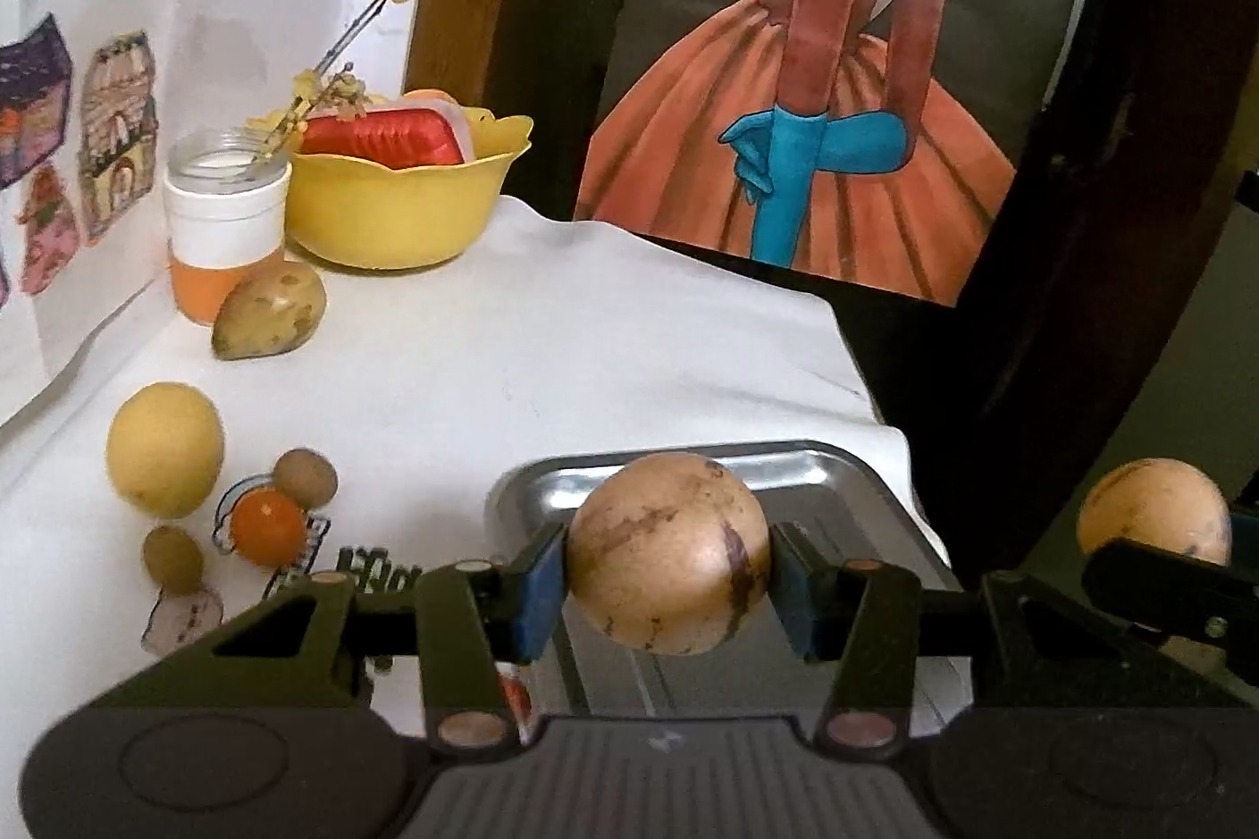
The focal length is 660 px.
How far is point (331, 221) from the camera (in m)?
0.391
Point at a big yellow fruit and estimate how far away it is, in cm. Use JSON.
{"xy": [167, 436], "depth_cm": 21.1}
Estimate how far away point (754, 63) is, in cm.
74.7
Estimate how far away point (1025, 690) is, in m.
0.061
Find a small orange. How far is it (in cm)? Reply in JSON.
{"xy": [266, 521], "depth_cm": 22.3}
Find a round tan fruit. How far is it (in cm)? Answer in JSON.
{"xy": [668, 545], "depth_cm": 12.7}
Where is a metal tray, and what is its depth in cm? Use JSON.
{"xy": [818, 484], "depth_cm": 36.0}
